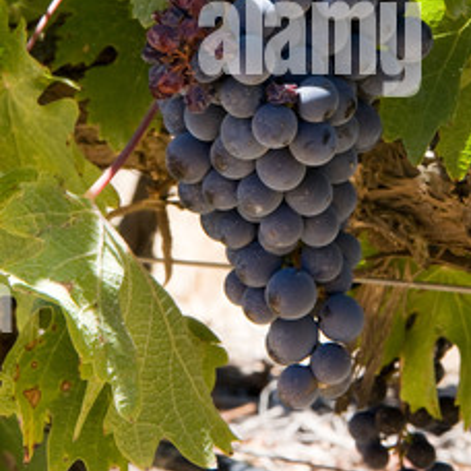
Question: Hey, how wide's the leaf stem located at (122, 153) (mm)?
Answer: 3 millimeters or so.

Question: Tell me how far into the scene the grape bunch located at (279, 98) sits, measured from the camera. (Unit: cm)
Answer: 52.2 centimeters, roughly.

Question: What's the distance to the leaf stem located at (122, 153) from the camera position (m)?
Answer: Estimated at 0.598 meters.

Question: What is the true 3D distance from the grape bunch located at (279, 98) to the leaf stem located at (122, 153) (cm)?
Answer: The distance is about 9.4 centimeters.

